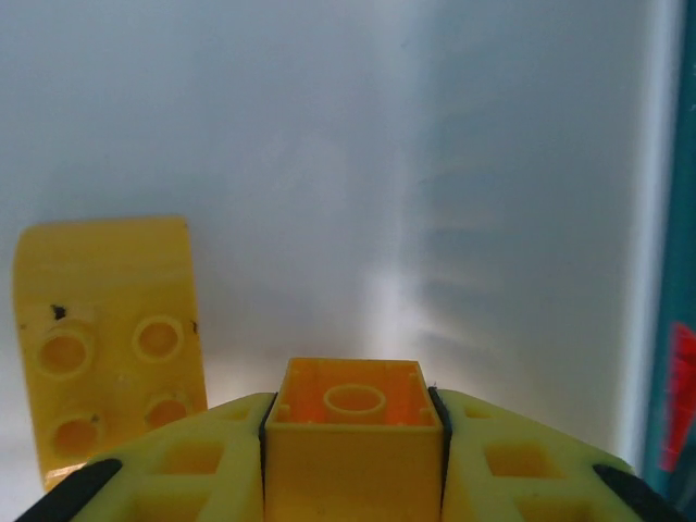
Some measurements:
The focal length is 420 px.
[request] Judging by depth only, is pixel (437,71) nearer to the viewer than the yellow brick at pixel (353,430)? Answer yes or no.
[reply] no
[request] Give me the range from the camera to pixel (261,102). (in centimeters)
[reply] Pixel (261,102) sits about 10.8 cm away.
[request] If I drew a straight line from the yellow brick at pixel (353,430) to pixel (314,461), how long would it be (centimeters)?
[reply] Looks like 0.8 cm.
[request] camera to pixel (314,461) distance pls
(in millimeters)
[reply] It's about 67 mm away.
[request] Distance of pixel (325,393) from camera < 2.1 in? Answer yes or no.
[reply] no
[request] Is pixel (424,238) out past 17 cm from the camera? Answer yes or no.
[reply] no
